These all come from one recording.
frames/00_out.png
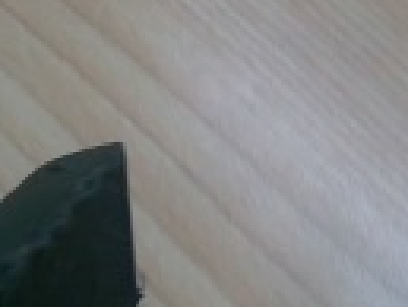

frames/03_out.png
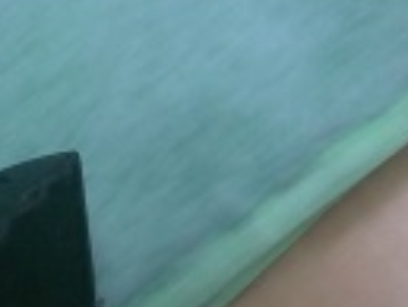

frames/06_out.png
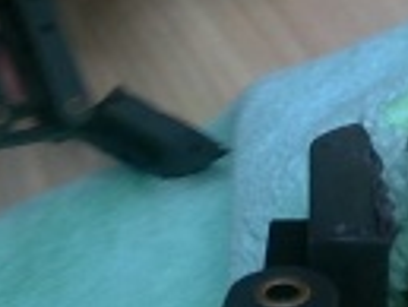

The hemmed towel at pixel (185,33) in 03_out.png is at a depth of 5 inches.
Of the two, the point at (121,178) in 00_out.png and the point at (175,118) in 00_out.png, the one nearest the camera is the point at (121,178) in 00_out.png.
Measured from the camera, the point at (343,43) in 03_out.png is 5 inches away.
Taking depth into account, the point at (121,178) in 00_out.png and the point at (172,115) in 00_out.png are 2 inches apart.
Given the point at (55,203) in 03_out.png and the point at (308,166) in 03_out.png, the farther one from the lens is the point at (308,166) in 03_out.png.
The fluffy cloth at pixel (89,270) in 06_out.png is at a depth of 9 inches.
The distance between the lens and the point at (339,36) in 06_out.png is 10 inches.
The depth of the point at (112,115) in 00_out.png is 6 inches.
